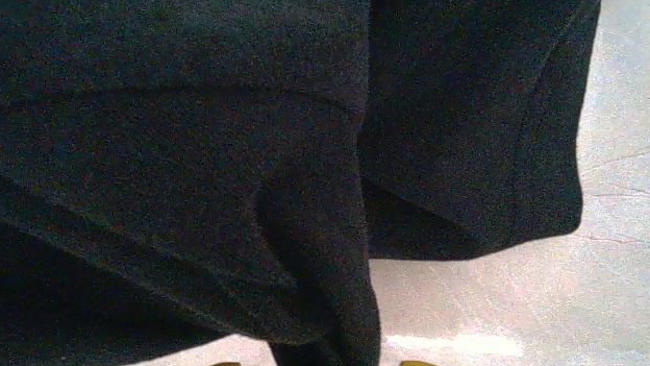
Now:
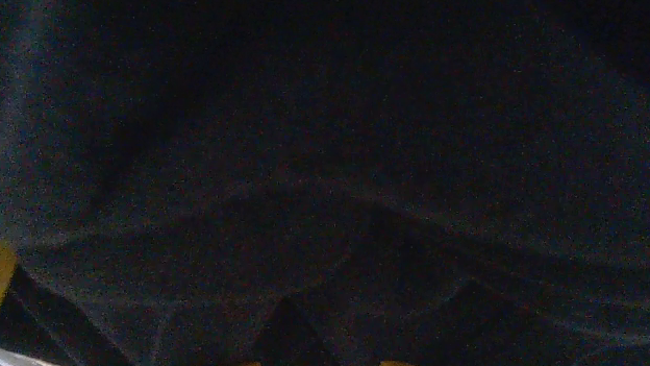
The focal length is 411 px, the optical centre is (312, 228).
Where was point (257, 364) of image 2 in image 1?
on the gripper
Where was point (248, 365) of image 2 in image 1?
on the gripper
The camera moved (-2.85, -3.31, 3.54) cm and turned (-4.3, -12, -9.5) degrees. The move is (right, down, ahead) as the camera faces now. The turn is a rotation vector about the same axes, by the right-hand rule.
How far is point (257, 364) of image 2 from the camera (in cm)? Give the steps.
Same point in image 1: it moves with the camera, so can't triangulate
Depth by eye: about 8.9 cm
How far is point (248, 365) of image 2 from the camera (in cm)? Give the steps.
Same point in image 1: it moves with the camera, so can't triangulate
Depth by eye: about 8.7 cm
